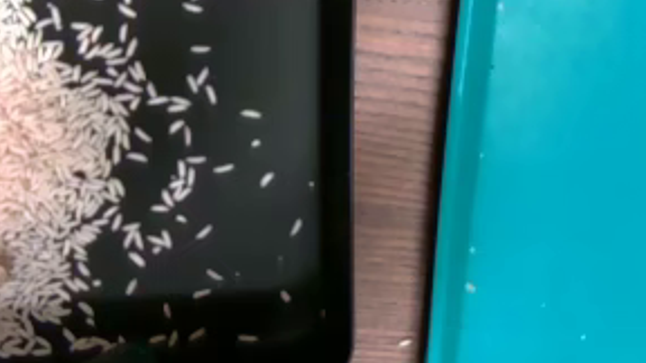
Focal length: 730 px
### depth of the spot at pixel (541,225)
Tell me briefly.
The camera is 29 centimeters from the spot at pixel (541,225).

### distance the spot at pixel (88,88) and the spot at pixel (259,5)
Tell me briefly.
Roughly 6 centimeters in a straight line.

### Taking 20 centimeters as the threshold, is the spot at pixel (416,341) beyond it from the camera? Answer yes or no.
yes

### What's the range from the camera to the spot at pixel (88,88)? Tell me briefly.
About 27 centimeters from the camera.

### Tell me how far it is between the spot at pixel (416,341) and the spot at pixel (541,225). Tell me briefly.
Around 7 centimeters.

